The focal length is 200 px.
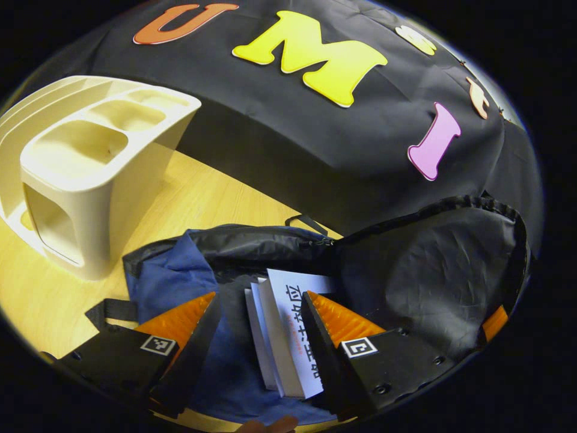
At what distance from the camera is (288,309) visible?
5.98 inches

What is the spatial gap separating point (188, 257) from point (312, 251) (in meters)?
0.151

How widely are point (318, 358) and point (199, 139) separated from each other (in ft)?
1.660

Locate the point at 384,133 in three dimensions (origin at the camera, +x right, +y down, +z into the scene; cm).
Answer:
(26.7, -25.0, 42.4)

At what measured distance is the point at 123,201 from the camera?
0.390 ft

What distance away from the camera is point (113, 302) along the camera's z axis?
0.099 metres

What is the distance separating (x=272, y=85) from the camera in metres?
0.349

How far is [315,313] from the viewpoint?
0.364 ft

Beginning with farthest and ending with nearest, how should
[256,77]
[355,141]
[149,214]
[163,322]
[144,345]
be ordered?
1. [355,141]
2. [256,77]
3. [149,214]
4. [163,322]
5. [144,345]

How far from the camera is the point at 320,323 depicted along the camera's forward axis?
97 millimetres

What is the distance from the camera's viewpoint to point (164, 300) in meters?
0.134

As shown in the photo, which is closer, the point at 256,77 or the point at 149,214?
the point at 149,214

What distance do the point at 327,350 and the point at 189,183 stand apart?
39.0cm

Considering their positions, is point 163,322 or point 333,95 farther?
point 333,95

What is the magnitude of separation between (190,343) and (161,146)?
202 mm

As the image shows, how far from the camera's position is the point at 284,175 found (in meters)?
0.494

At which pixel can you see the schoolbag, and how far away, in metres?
(192, 271), 0.173 metres

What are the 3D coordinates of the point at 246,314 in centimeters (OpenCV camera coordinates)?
(-4.4, 12.5, 18.3)
